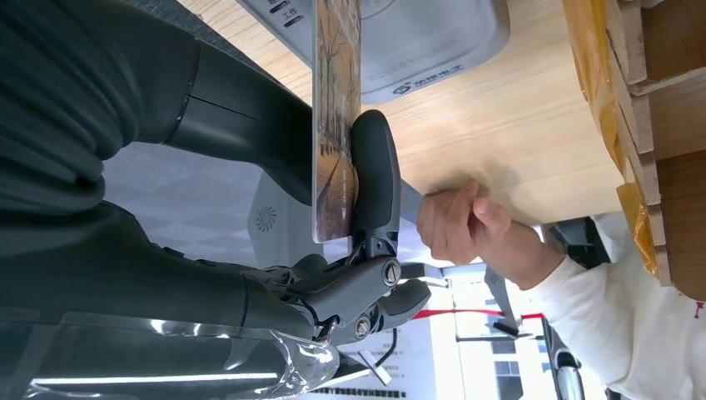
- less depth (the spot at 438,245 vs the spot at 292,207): the spot at 438,245
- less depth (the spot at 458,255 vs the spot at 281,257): the spot at 458,255
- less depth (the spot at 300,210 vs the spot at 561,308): the spot at 561,308
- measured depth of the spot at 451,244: 40 centimeters
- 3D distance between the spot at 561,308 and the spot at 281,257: 81 centimeters
